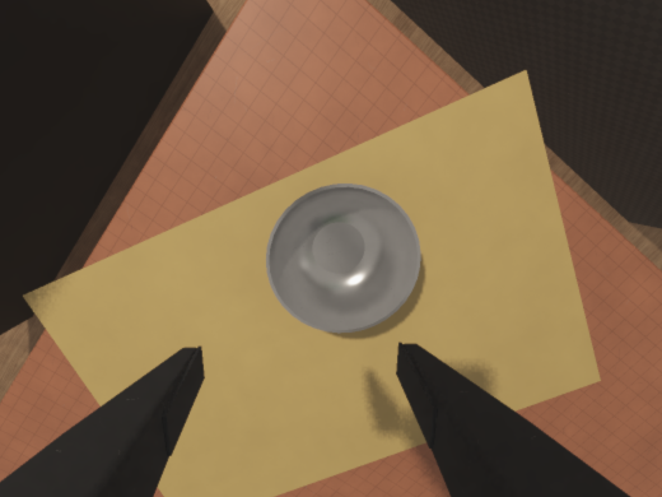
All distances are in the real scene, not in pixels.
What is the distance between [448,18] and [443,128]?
2.340 feet

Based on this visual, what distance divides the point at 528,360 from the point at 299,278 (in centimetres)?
28.7

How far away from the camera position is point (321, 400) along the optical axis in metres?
0.429

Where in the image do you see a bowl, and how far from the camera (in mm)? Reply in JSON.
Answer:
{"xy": [343, 258], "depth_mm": 385}

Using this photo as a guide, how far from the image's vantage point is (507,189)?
0.383 meters

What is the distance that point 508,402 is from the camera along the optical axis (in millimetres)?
444

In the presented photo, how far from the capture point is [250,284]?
1.280 ft

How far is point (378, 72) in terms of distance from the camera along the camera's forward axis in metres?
0.350

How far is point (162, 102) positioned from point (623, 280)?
1.111 metres

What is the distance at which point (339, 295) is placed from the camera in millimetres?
383

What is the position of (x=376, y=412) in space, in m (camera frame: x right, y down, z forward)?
(0.054, 0.200, 0.437)

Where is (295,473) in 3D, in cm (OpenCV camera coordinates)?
(-4.6, 28.9, 45.2)

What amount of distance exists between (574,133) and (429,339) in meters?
0.845

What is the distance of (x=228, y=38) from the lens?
33.6 cm

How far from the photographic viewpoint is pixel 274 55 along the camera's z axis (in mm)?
341
